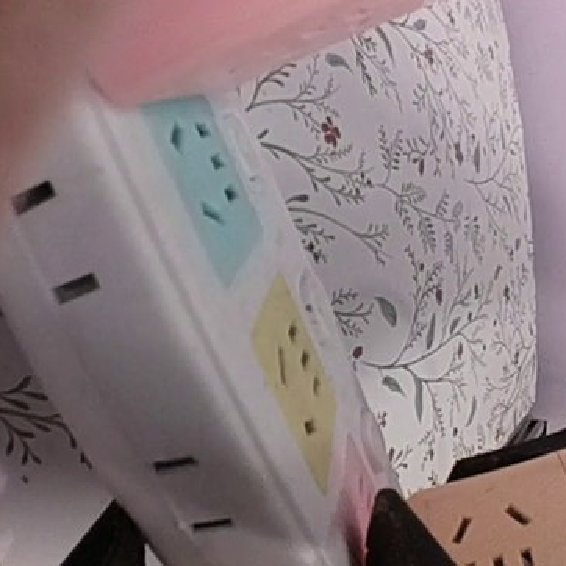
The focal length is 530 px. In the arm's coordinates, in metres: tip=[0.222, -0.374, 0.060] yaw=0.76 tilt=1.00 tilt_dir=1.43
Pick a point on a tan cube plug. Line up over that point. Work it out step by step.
Tan cube plug: at (551, 535)
Going straight down, the gripper lands at: (257, 519)
Gap right in the picture ≈ 0.045 m
Gap up in the picture ≈ -0.012 m
Picture right, in the arm's axes = (cos(yaw), sin(yaw)) = (cos(0.76), sin(0.76)) = (0.725, 0.689)
Picture up, in the arm's axes = (-sin(yaw), cos(yaw)) = (-0.689, 0.725)
Move = gap right × picture right + gap up × picture up = 0.045 × (0.725, 0.689) + (-0.012) × (-0.689, 0.725) = (0.041, 0.022) m
Target = tip + move = (0.222, -0.374) + (0.041, 0.022) = (0.263, -0.352) m
Distance to move = √(0.041² + 0.022²) = 0.047 m
Lined up already (within 0.02 m)? 0.047 ≥ 0.02, so no
